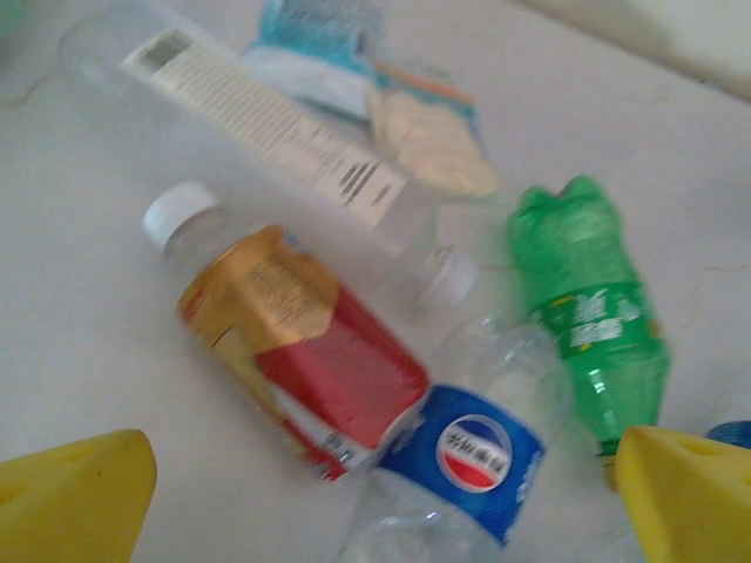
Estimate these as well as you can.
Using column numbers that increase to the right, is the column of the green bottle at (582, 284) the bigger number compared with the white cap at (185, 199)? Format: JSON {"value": "yes"}
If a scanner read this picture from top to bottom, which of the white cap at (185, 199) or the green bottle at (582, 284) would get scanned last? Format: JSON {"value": "the green bottle"}
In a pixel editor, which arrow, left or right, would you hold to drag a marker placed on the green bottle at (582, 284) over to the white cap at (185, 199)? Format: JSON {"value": "left"}
